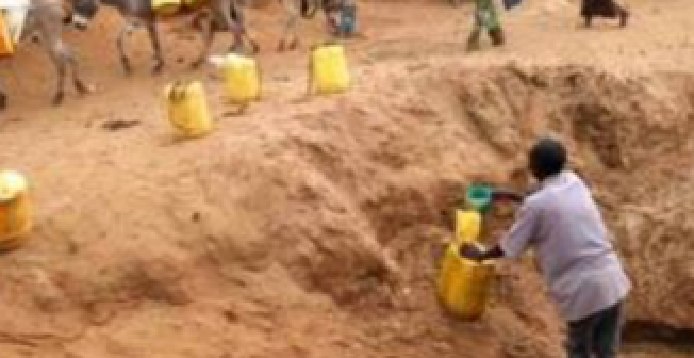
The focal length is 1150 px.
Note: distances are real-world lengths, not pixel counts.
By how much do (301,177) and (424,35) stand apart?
6.96m

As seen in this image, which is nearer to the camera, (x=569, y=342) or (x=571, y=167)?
(x=569, y=342)

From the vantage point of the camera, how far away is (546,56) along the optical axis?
11315 millimetres

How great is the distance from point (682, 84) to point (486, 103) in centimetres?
189

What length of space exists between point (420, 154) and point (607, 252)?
2.69m

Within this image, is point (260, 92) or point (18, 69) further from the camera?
point (18, 69)

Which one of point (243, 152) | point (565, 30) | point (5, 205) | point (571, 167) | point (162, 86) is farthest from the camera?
point (565, 30)

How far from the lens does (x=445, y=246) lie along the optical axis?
27.6 ft

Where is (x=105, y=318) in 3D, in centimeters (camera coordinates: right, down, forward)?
(-134, 78, 643)

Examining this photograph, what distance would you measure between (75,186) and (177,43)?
6608 mm

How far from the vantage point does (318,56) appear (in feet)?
30.9

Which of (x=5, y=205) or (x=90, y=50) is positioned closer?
(x=5, y=205)

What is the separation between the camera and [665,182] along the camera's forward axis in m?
9.53

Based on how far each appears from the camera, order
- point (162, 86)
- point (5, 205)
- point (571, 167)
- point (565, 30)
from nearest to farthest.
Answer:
1. point (5, 205)
2. point (571, 167)
3. point (162, 86)
4. point (565, 30)

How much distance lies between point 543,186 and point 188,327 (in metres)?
2.13

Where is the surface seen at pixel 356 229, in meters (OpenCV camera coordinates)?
(0.06, 0.33, 7.74)

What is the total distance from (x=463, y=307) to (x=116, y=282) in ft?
7.66

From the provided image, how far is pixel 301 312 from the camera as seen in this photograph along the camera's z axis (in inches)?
277

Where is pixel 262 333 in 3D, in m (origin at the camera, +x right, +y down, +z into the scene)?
(-0.48, 0.89, 6.65)

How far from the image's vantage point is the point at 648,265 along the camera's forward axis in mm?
9039

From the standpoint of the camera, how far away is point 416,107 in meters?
9.25

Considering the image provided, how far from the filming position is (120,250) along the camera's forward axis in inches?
270

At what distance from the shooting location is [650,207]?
9.37m
